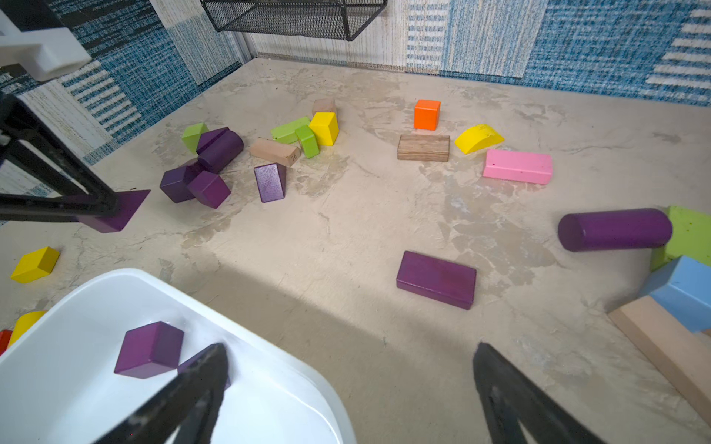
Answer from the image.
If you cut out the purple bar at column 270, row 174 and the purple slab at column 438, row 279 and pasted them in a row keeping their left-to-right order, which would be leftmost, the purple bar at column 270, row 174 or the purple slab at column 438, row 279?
the purple bar

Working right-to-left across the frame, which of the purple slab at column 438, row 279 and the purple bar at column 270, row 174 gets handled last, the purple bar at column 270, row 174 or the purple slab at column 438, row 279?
the purple bar

